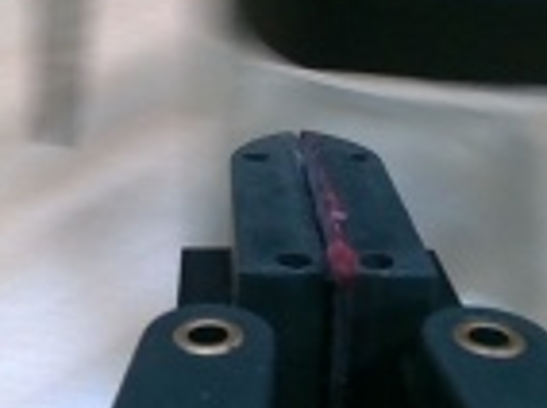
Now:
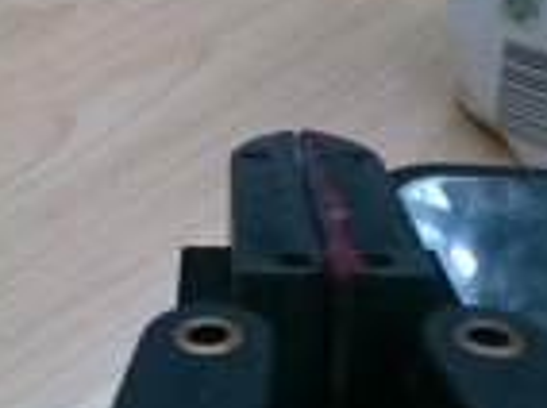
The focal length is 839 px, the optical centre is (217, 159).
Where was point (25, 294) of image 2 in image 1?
[22, 17]
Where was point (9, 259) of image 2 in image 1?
out of view
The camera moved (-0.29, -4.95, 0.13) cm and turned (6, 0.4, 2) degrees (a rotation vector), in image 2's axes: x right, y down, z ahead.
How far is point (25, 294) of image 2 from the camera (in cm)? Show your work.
Same point in image 1: (22, 17)
Lens distortion: small
Corrected for the turn = (22, 17) rotated by (-6, -0.4, -2) degrees = (15, 113)
Parallax in y = 113 − 294 = -181 px
Pixels from centre = 113 − 159 = -46 px
Depth = (focal length × move down − pixels from centre × move ahead) ÷ parallax = (839 × (-4.95) − (-46) × 0.13) ÷ (-181) = (-4153.05 − (-5.98)) ÷ (-181) = -4147.07 ÷ (-181) = 22.9 cm
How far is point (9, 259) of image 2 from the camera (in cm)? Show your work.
Same point in image 1: out of view, so can't triangulate
Depth ≈ 23.7 cm
